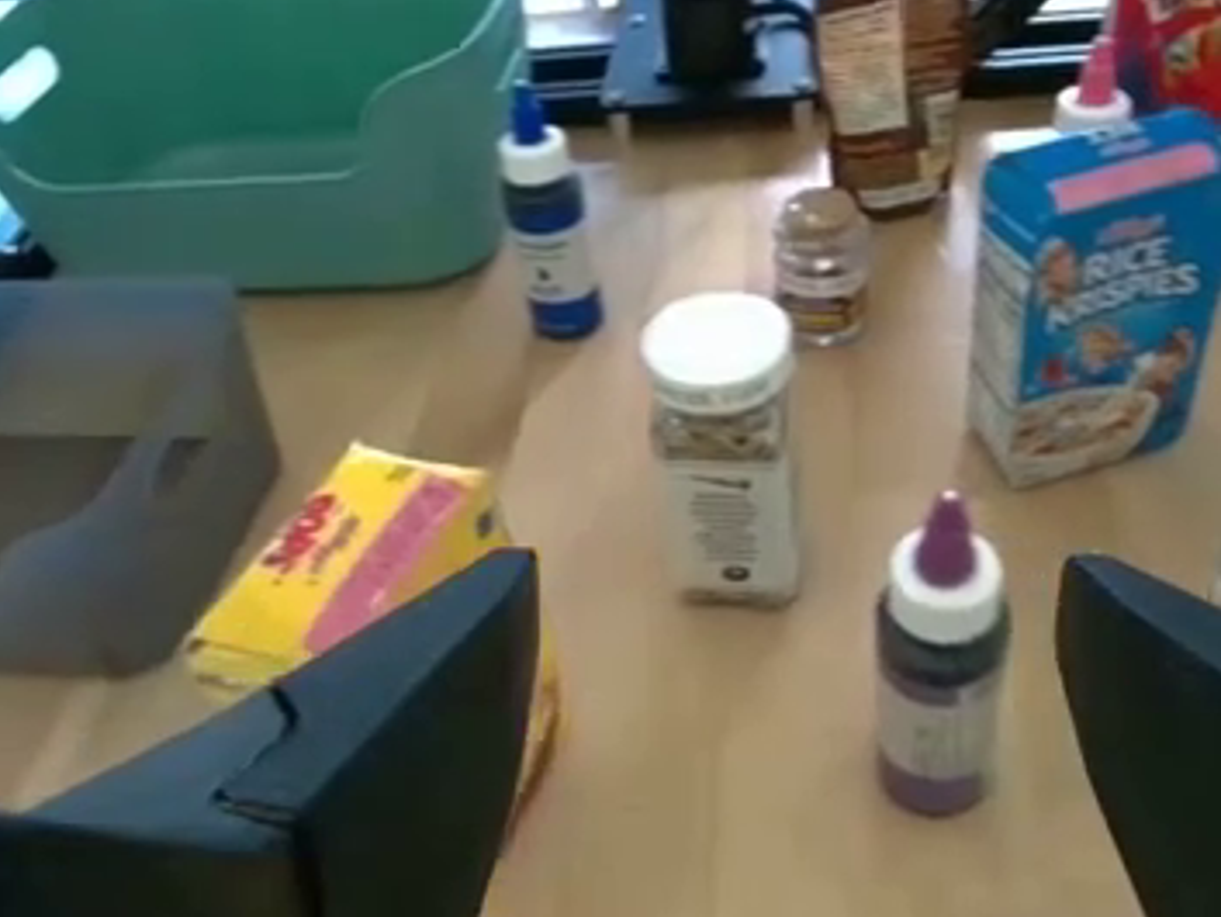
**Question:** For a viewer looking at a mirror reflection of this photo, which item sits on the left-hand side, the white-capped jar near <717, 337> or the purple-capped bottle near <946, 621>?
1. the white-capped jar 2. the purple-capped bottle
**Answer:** 2. the purple-capped bottle

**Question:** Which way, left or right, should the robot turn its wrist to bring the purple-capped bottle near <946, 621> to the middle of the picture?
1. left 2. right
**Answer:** 2. right

